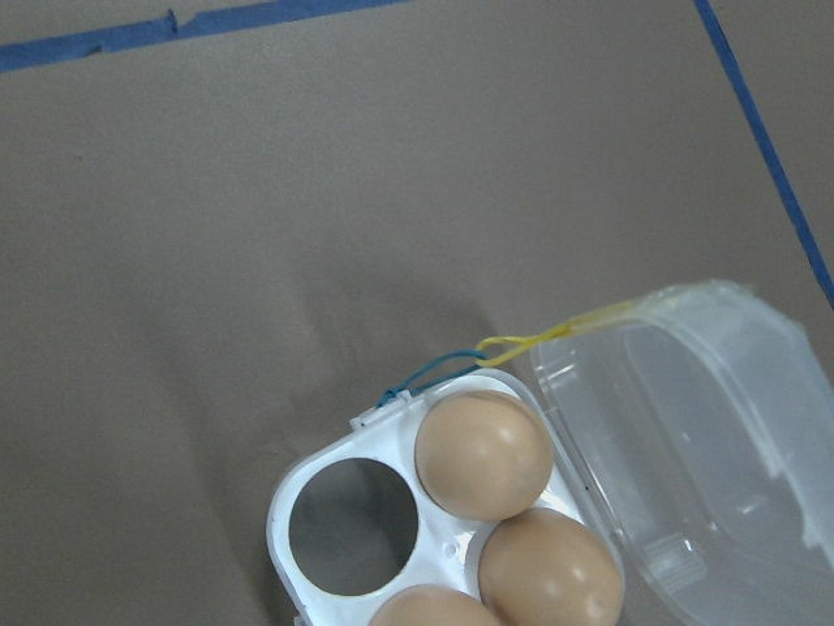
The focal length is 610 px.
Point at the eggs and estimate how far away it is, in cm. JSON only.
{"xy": [482, 451], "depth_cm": 18.5}
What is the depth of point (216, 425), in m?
0.212
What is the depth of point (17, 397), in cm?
19.6
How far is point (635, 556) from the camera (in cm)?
24.3
